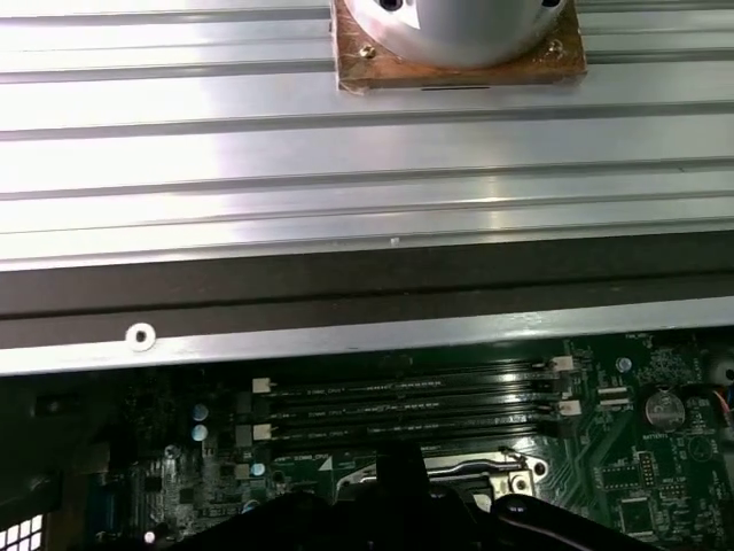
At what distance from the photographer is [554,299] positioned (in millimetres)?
85

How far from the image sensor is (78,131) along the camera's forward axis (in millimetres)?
271

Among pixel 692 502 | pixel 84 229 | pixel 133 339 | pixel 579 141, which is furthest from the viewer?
pixel 579 141

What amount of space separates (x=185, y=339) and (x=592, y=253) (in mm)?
77

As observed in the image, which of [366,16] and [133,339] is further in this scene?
[366,16]

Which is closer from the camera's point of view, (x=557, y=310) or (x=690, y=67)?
(x=557, y=310)

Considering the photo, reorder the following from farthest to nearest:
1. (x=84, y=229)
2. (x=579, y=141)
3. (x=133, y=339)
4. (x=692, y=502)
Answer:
(x=579, y=141), (x=84, y=229), (x=692, y=502), (x=133, y=339)

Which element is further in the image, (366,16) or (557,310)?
(366,16)

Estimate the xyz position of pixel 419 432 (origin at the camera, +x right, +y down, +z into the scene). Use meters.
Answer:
(0.026, 0.073, 0.220)

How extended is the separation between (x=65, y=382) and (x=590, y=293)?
0.509 feet

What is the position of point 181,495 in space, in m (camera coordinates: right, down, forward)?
(-0.086, 0.100, 0.211)

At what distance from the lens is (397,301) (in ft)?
0.27

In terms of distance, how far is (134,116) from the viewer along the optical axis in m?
0.28

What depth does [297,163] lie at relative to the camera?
0.899 ft

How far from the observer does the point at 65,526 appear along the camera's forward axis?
18.4 cm

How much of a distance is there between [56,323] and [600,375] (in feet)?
0.77

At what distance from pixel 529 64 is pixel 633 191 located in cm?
10.2

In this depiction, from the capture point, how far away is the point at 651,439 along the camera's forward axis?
0.742ft

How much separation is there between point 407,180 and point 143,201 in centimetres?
15.7

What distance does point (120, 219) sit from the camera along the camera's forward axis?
0.865ft

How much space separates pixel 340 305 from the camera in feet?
0.27

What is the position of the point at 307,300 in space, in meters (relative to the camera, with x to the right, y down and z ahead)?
(-0.010, 0.003, 0.083)
